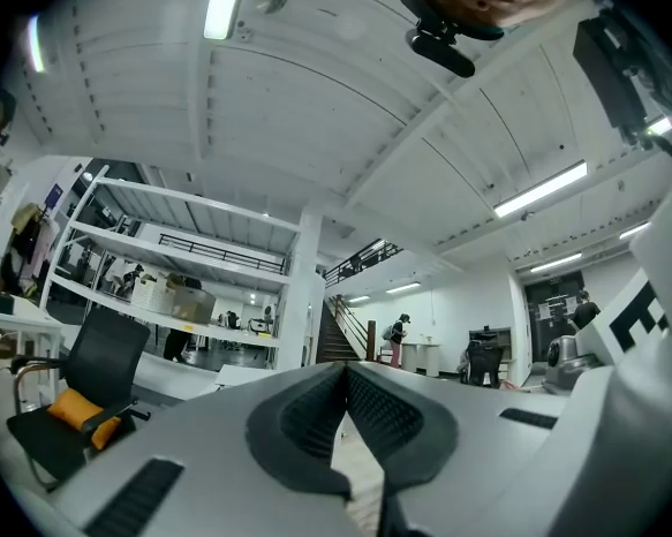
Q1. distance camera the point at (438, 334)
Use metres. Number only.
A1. 3.622

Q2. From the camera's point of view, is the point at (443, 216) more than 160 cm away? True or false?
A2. True.

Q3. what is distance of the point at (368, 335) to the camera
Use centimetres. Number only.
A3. 400.6

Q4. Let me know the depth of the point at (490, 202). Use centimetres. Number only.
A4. 184.8

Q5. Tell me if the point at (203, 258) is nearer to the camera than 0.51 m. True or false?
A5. False.

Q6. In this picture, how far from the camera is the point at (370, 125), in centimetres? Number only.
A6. 137.9

